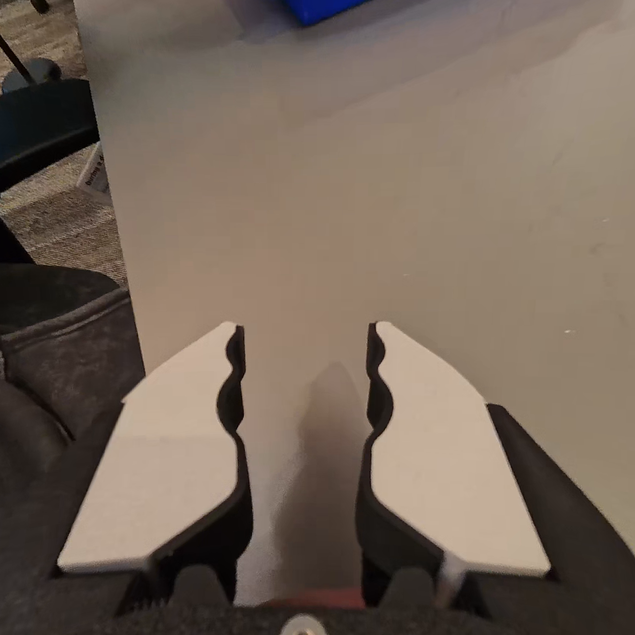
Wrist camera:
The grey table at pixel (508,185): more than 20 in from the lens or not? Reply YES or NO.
NO
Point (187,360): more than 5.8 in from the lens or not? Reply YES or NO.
NO
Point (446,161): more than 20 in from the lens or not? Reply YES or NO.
NO
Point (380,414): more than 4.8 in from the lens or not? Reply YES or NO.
NO
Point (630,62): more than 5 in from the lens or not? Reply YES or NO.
YES
